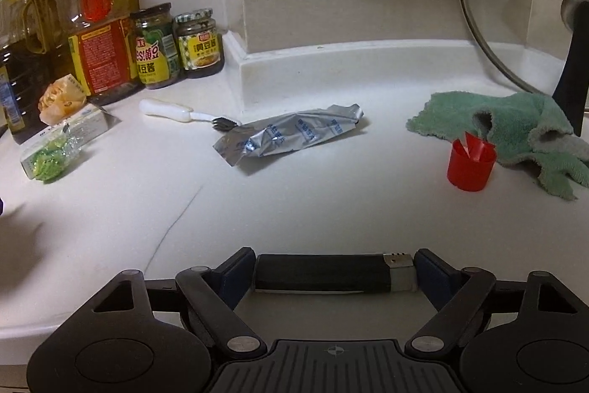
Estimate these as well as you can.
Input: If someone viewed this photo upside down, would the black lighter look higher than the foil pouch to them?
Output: yes
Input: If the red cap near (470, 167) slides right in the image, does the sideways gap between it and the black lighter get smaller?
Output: no
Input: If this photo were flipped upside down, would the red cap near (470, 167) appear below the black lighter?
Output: yes
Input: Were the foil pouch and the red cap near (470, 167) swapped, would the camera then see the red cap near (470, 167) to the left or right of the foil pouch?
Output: left
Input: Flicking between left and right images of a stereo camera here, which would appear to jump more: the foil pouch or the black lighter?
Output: the black lighter
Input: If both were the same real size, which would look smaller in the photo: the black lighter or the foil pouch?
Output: the foil pouch
